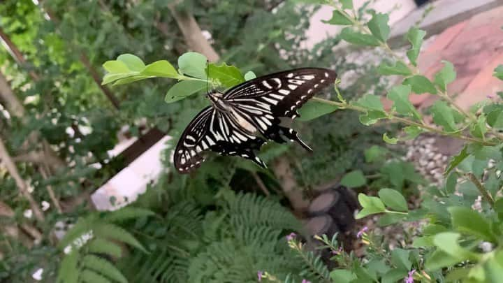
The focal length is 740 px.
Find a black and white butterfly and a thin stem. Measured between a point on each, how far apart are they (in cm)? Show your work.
Black and white butterfly: pixel (250, 117), depth ~ 37.3 cm
Thin stem: pixel (406, 121), depth ~ 32.3 cm
Difference in the image plane ~ 6.8 cm
Depth difference = 37.3 - 32.3 = 5.0 cm
Straight-line distance = sqrt(difference in the image plane**2 + depth difference**2) = sqrt(6.8**2 + 5.0**2) = 8.4 cm
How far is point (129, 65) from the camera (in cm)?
31.1
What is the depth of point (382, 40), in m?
0.347
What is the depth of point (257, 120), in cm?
37.3
